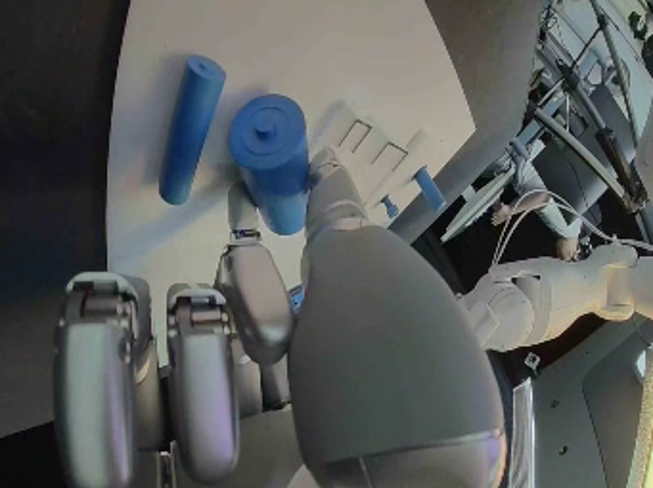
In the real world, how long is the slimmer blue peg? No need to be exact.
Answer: 5 cm
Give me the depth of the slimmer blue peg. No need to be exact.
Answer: 8 cm
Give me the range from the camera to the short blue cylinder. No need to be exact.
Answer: 10 cm
